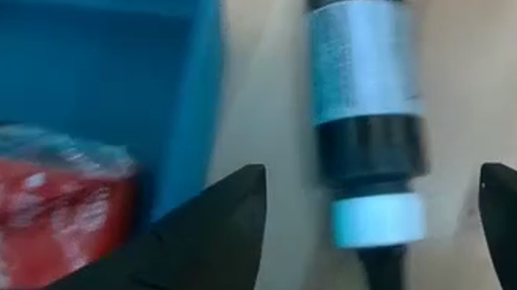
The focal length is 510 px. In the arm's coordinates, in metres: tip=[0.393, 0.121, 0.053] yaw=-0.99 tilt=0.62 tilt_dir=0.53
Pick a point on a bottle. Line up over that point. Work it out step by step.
Bottle: at (366, 114)
Spot straight below the gripper: (362, 194)
Offset right in the image ≈ 0.001 m
Offset up in the image ≈ 0.023 m
Image right, in the arm's axes = (cos(yaw), sin(yaw)) = (cos(-0.99), sin(-0.99)) = (0.549, -0.836)
Image up, in the arm's axes = (-sin(yaw), cos(yaw)) = (0.836, 0.549)
Move = offset right × image right + offset up × image up = 0.001 × (0.549, -0.836) + 0.023 × (0.836, 0.549) = (0.020, 0.012) m
New position = tip + move = (0.393, 0.121) + (0.020, 0.012) = (0.413, 0.133) m
Distance to move = √(0.020² + 0.012²) = 0.023 m
Already lined up (within 0.02 m)? 0.023 ≥ 0.02, so no
